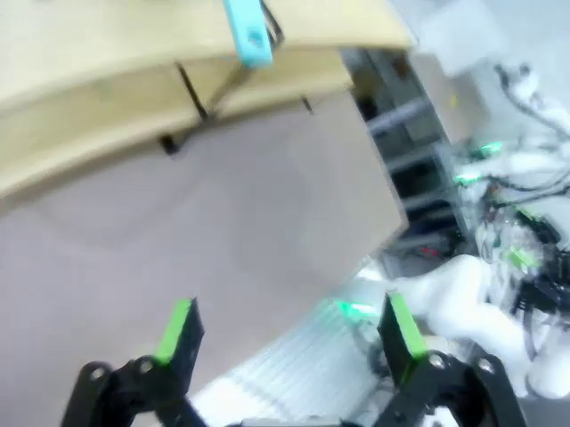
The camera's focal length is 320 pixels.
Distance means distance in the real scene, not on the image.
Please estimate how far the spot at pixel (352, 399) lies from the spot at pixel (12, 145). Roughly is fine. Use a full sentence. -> The 3D distance between the spot at pixel (352, 399) and the spot at pixel (12, 145) comes to 110 cm.
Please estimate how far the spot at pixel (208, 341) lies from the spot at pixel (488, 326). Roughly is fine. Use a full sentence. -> The 3D distance between the spot at pixel (208, 341) and the spot at pixel (488, 326) comes to 68 cm.
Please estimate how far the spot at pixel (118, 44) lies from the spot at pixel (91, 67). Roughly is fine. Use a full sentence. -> The 3D distance between the spot at pixel (118, 44) and the spot at pixel (91, 67) comes to 3 cm.
